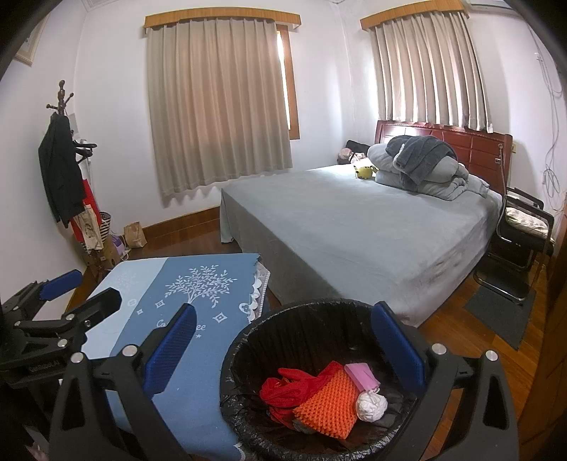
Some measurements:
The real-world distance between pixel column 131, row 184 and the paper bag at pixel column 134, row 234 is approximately 54.6 centimetres.
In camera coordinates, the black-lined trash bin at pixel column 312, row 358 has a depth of 41.2 centimetres.
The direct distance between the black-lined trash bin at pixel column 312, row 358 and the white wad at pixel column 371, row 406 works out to 18.2 centimetres.
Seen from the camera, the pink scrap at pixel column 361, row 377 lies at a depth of 31.2 centimetres.
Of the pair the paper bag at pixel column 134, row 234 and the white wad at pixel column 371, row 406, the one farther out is the paper bag.
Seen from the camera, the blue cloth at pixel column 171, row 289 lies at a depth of 53.7 centimetres.
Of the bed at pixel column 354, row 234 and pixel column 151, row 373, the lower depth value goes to pixel column 151, row 373.
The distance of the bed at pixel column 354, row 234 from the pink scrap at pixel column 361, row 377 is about 58.2 centimetres.
